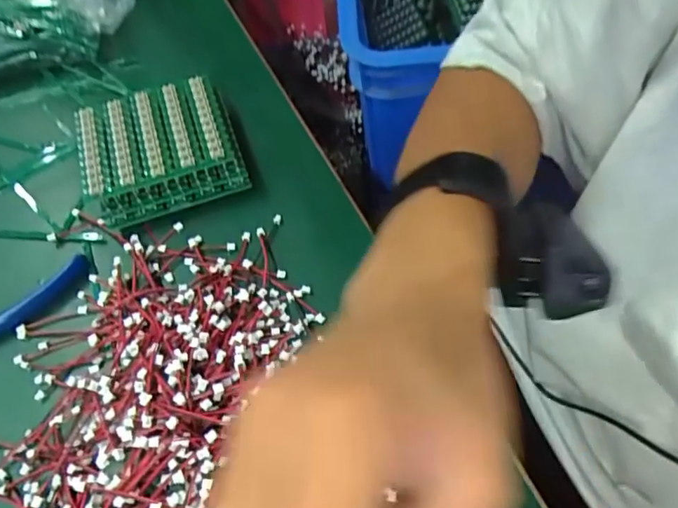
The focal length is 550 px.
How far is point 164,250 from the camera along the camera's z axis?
0.324m

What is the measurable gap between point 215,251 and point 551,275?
0.618 ft

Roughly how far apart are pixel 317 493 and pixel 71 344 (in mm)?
226

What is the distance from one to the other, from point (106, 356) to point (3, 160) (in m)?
0.178

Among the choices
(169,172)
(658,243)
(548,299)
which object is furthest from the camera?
(169,172)

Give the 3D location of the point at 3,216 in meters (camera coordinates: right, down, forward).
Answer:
(-0.214, -0.024, 0.353)

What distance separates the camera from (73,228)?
34.2 cm

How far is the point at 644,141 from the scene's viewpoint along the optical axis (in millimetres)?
252

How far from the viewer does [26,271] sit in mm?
338

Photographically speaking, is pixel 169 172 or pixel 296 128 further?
pixel 296 128

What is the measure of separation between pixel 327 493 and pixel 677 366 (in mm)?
263

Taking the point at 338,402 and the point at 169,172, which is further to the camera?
the point at 169,172

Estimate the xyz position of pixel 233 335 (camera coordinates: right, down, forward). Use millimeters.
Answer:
(-52, 40, 269)

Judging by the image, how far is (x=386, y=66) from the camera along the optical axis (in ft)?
1.526

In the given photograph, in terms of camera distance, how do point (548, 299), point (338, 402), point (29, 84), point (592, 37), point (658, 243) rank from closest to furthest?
point (338, 402) → point (548, 299) → point (592, 37) → point (658, 243) → point (29, 84)

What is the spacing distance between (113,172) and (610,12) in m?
0.276

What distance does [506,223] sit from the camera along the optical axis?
9.18 inches

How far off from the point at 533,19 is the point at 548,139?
0.070 meters

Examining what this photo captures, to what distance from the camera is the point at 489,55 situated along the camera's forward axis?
0.295 metres

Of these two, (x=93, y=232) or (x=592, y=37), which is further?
(x=93, y=232)

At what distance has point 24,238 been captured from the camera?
342 mm

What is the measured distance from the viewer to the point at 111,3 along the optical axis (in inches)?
17.25

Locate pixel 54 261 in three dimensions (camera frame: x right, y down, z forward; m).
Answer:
(-0.172, 0.005, 0.335)
